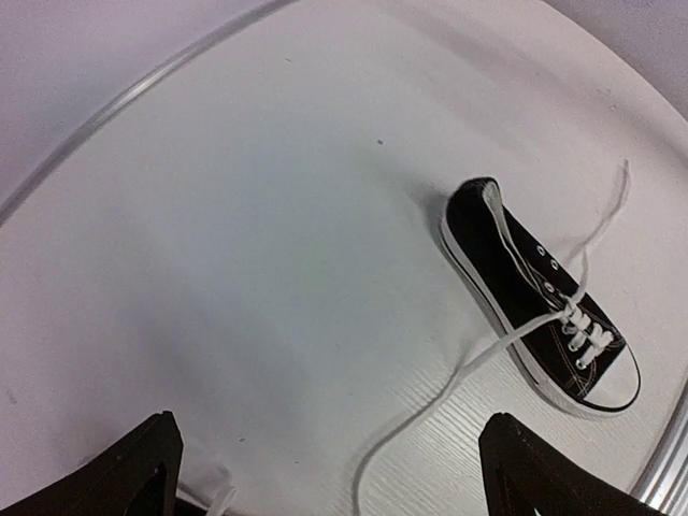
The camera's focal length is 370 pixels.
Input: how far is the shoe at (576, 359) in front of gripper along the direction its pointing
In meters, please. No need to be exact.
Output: 0.12 meters or so.
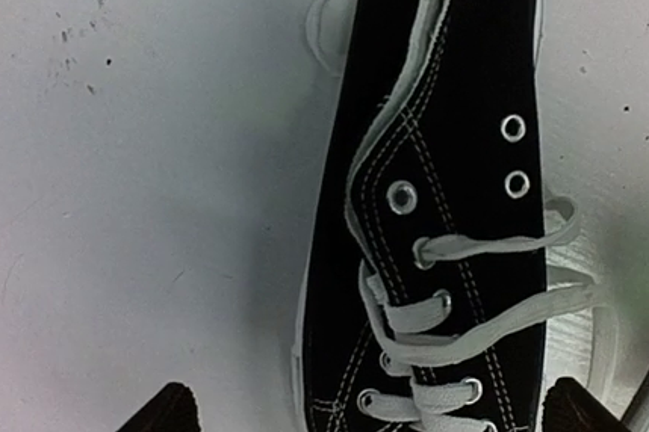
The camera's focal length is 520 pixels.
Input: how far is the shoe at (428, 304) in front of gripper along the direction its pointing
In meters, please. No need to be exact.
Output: 0.05 meters or so.
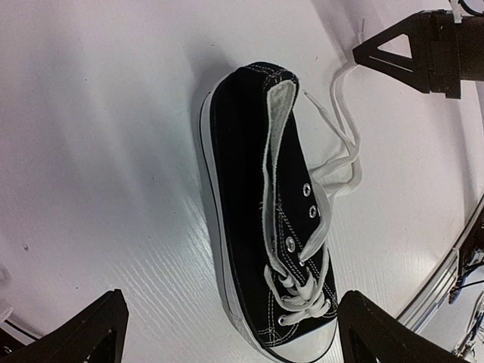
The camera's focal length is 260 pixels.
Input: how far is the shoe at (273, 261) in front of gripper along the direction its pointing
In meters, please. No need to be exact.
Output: 0.04 meters or so.
